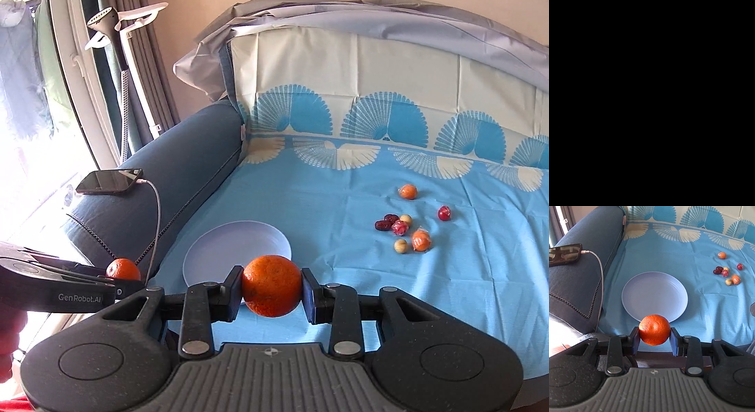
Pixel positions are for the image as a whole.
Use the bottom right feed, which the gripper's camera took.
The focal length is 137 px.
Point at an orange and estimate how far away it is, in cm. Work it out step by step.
Position in the image: (654, 329)
Endpoints: (652, 314), (657, 345)
Apparent size = √((657 − 652)² + (345 − 314)²) = 31 px
Real size ≈ 3.4 cm
Depth = focal length × real size ÷ apparent size = 137 × 3.4 ÷ 31 = 15.0 cm
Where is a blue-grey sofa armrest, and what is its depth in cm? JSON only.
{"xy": [573, 285], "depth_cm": 28.5}
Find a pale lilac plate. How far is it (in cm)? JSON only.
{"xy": [655, 296], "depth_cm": 43.5}
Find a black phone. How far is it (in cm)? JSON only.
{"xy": [556, 256], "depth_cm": 28.7}
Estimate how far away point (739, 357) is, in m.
0.064
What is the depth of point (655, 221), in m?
0.684
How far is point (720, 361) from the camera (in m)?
0.065
